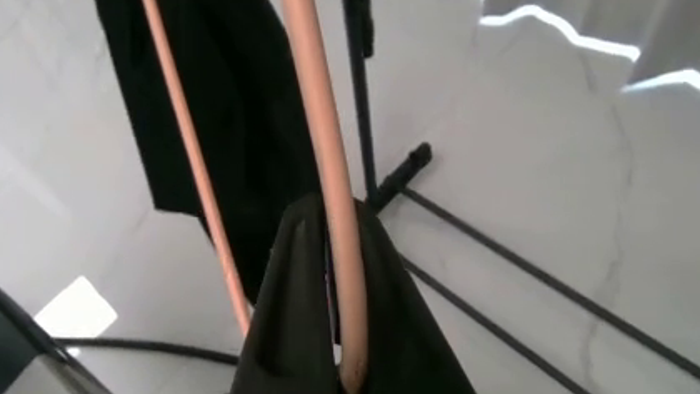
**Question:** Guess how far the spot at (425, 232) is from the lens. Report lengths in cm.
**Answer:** Approximately 122.2 centimetres.

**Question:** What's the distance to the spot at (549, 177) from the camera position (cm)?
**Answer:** Approximately 127.2 centimetres.

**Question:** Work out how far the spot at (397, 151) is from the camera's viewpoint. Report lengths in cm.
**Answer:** Approximately 135.0 centimetres.

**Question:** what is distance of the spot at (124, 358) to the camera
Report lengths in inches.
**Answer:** Approximately 43.0 inches.

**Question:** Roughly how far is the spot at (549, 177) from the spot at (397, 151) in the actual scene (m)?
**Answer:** Approximately 0.345 metres.

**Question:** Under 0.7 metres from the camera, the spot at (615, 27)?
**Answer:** No.

